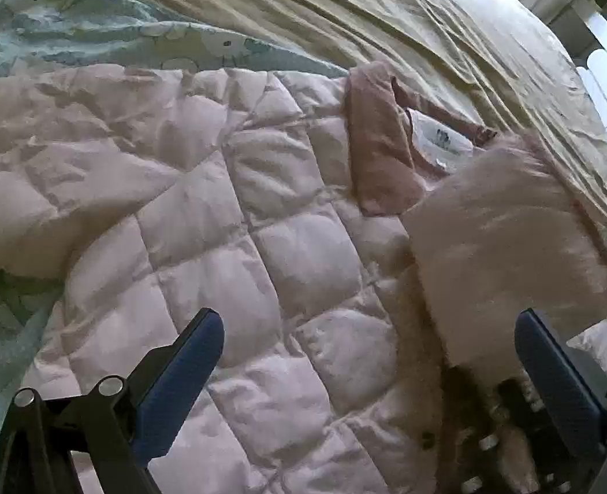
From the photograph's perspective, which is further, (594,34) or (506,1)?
(594,34)

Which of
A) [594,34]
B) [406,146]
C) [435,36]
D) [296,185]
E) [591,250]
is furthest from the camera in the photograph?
[594,34]

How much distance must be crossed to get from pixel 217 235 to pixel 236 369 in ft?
0.281

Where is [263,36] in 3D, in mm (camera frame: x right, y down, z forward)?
(-54, -236, 355)

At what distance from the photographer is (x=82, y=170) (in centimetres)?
20.0

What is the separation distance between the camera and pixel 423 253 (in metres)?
0.250

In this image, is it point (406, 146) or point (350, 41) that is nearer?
point (406, 146)

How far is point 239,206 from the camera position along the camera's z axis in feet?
0.797

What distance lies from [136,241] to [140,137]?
0.252ft

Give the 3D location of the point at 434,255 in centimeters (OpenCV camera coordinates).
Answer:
(9.3, 0.7, 24.3)

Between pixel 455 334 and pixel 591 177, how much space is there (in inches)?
23.67

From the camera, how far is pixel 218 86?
0.272 m

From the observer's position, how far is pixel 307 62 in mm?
336

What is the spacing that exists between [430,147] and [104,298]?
12.85 inches

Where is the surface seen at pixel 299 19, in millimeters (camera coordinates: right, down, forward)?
(-16, -289, 391)

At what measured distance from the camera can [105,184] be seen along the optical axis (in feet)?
0.663

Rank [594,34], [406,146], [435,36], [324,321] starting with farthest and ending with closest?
[594,34] > [435,36] > [406,146] > [324,321]

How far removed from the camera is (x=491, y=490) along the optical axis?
14.3cm

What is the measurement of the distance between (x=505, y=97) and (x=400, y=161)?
36.5 cm

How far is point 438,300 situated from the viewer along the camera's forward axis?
0.777 ft

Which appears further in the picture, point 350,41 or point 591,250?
point 350,41

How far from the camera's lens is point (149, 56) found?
11.24 inches

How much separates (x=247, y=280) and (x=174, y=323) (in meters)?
0.056
